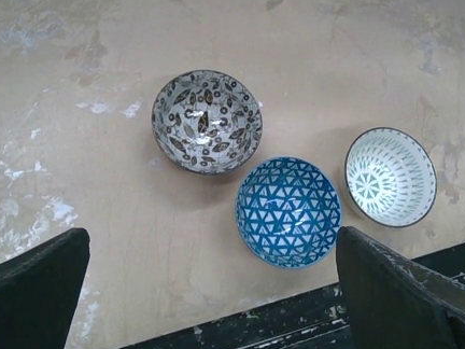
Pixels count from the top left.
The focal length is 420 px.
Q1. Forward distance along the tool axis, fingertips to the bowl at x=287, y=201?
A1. Around 0.21 metres.

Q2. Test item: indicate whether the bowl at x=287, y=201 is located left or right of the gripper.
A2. Right.

